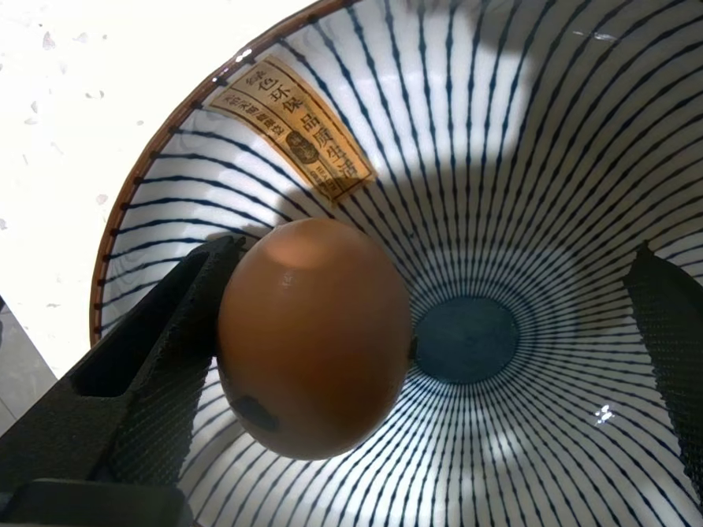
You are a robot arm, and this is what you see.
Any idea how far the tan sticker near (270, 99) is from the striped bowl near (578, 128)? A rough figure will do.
3 in.
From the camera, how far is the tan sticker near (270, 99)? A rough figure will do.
4 in.
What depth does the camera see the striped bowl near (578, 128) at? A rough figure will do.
5 in.
